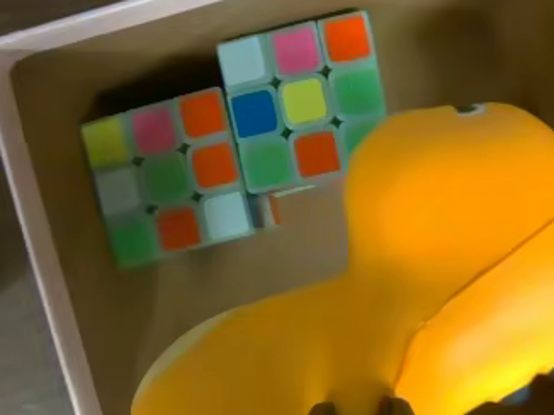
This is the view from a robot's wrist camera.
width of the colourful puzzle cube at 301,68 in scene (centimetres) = 5.6
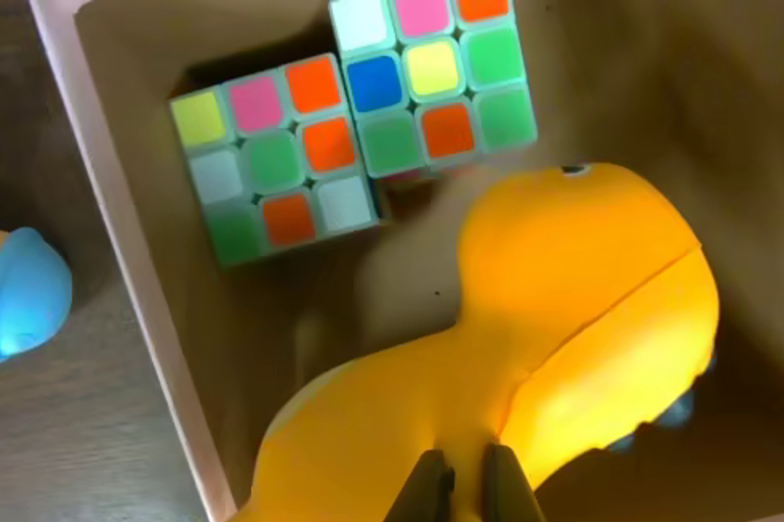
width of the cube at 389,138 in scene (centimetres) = 1.8
